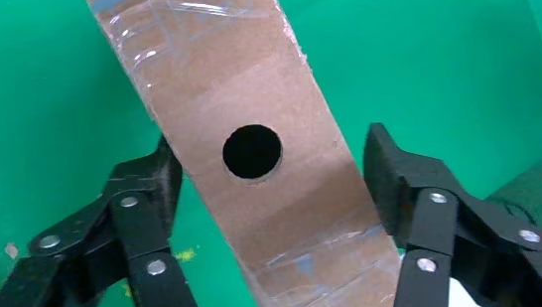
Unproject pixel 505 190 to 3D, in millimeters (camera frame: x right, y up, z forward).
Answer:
(261, -40, 498)

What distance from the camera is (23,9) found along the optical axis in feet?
0.987

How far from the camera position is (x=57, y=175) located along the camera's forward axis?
1.113 feet

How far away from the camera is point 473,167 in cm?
47.2

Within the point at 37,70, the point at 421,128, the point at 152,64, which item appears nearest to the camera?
the point at 152,64

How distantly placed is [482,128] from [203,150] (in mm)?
410

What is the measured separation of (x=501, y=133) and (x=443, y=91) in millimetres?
91

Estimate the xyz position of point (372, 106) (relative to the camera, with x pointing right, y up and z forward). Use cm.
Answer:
(9.7, 4.5, 41.9)

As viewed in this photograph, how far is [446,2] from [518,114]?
0.505 ft

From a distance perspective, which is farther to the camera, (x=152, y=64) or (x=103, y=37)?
(x=103, y=37)

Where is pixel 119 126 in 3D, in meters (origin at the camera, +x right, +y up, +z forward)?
(-0.124, 0.022, 0.345)

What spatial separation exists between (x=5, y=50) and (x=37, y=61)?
0.023m

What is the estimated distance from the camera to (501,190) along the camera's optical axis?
1.626 ft

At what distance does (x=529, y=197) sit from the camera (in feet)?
1.697

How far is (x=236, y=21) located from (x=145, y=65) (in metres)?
0.031

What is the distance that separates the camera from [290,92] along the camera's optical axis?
0.136 m

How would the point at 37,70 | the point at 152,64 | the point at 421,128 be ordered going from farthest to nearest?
the point at 421,128
the point at 37,70
the point at 152,64

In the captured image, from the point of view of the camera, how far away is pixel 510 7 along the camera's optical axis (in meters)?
0.442

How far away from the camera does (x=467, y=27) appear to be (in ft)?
1.414

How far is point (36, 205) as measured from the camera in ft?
1.115

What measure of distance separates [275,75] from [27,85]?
26.2 centimetres

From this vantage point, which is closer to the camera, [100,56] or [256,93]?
[256,93]
